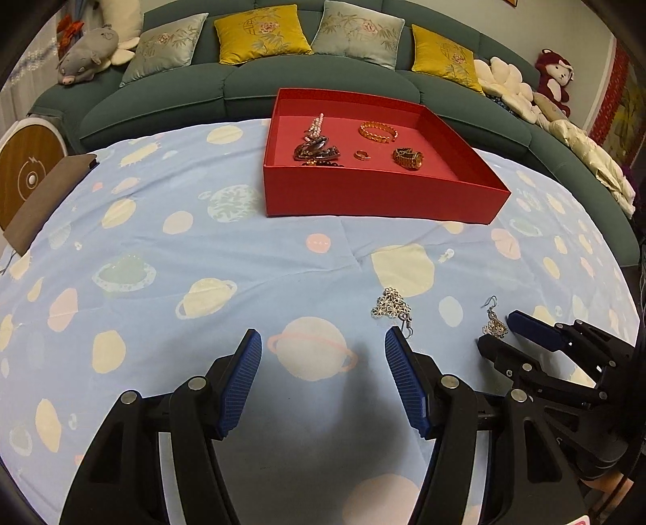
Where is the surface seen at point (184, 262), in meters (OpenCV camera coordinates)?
(-0.105, -0.007, 0.168)

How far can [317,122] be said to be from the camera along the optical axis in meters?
0.289

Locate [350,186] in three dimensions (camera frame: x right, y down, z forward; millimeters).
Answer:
(20, -65, 183)

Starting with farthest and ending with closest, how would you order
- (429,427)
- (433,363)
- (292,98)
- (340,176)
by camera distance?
(292,98) > (340,176) > (433,363) > (429,427)

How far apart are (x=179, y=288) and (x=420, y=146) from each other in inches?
14.01

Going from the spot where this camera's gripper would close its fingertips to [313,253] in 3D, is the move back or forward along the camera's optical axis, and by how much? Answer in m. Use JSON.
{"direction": "forward", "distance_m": 0.054}

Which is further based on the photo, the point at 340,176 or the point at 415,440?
the point at 340,176

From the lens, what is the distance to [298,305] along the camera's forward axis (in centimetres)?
15.9

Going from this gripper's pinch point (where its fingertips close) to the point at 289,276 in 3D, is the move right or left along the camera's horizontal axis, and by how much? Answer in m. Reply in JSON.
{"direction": "left", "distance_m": 0.024}

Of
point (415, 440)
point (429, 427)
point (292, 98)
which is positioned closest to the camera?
point (429, 427)

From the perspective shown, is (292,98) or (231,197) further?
(292,98)

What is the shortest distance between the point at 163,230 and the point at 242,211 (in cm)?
7.3

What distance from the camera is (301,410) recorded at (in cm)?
12.2

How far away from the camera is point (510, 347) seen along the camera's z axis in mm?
125

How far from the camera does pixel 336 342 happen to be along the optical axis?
0.147 meters

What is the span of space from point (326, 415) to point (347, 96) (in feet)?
1.286

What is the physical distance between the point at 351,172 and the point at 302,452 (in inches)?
7.18

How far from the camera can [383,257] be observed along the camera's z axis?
183 millimetres

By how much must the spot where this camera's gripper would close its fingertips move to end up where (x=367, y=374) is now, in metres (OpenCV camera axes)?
(0.026, 0.026, 0.007)

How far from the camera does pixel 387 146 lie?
30.2 centimetres

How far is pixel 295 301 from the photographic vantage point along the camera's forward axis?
0.525ft

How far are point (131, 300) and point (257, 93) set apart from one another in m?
0.783

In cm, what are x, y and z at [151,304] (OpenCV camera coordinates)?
(-12.1, 2.3, 14.4)

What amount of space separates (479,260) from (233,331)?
0.692 feet

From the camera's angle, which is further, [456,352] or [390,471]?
[456,352]

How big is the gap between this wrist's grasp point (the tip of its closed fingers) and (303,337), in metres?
0.022

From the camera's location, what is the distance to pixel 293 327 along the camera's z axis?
0.150m
